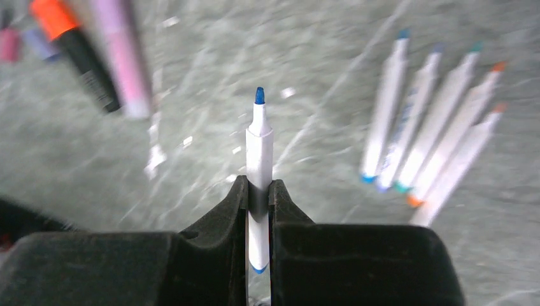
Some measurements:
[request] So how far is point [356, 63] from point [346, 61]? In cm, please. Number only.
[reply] 0.7
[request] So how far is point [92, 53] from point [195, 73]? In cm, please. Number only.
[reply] 9.9
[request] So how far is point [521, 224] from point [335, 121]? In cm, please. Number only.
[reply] 15.9
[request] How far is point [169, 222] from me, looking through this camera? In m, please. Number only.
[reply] 0.294
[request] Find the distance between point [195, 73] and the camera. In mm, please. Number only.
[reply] 234
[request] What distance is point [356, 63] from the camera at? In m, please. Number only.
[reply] 0.200
